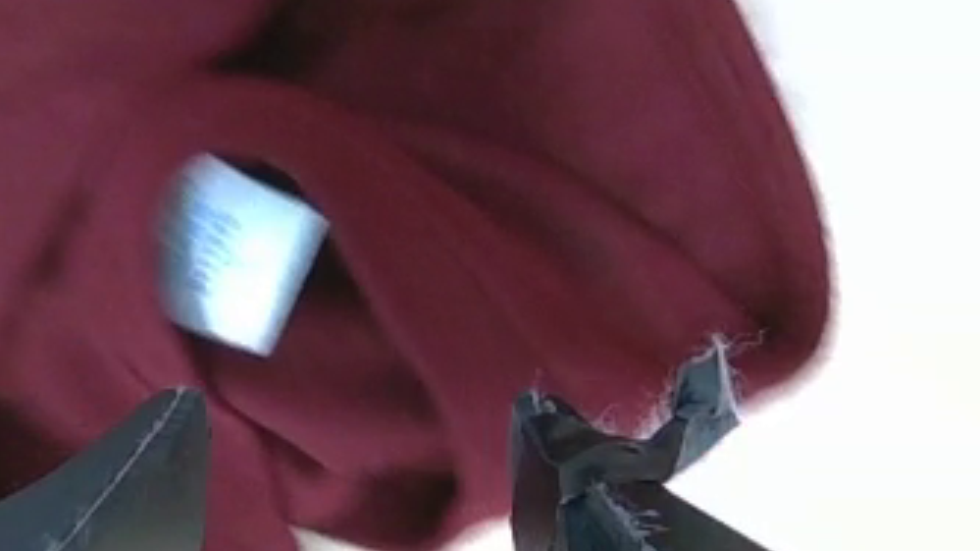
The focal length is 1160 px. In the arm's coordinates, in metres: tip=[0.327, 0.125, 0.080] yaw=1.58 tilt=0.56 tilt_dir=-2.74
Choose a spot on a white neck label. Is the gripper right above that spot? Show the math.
White neck label: at (242, 254)
Spot straight below the gripper: (412, 317)
Error right in the image ~ -0.026 m
Error up in the image ~ 0.010 m
Image right, in the arm's axes = (cos(yaw), sin(yaw)) = (cos(1.58), sin(1.58)) = (-0.009, 1.000)
Image up, in the arm's axes = (-sin(yaw), cos(yaw)) = (-1.000, -0.009)
Move = error right * image right + error up * image up = -0.026 * (-0.009, 1.000) + 0.010 * (-1.000, -0.009) = (-0.010, -0.026) m
Target = tip + move = (0.327, 0.125) + (-0.010, -0.026) = (0.317, 0.099) m
Distance to move = sqrt((-0.010)**2 + (-0.026)**2) = 0.028 m
Lined up (within 0.02 m)? 0.028 >= 0.02, so no
